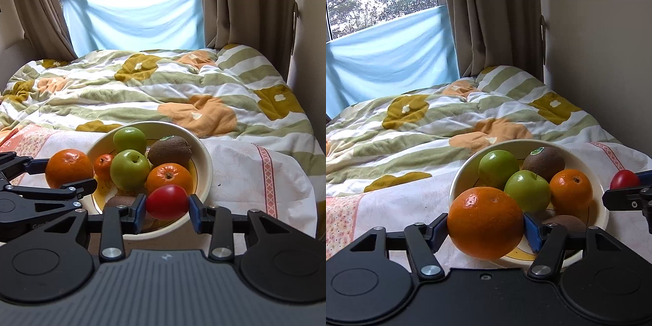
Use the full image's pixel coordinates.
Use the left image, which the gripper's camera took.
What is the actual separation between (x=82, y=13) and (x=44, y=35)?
376 millimetres

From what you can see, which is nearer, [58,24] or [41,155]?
[41,155]

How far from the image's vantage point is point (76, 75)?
96.3 cm

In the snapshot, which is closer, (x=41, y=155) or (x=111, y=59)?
(x=41, y=155)

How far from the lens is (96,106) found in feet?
2.559

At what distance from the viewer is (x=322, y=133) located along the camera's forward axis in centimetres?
67.4

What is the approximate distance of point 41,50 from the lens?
119.2cm

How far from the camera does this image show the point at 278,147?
0.474 metres

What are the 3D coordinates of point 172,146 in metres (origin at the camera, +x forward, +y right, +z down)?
(0.261, 0.013, -0.024)

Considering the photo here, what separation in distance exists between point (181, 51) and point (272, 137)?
89.0 centimetres

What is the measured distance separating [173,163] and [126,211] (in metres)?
0.143

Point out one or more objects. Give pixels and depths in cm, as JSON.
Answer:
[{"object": "small red tomato", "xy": [167, 202], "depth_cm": 13.1}, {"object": "small tangerine", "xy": [103, 164], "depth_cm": 26.7}]

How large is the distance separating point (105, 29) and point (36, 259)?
1.674 m

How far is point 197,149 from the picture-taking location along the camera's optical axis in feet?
0.898

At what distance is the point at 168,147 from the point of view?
0.856ft

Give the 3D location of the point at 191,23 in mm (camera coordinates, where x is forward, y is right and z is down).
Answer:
(1084, 211, -1025)

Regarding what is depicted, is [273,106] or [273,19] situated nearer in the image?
[273,106]

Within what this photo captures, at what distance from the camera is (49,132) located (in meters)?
0.413
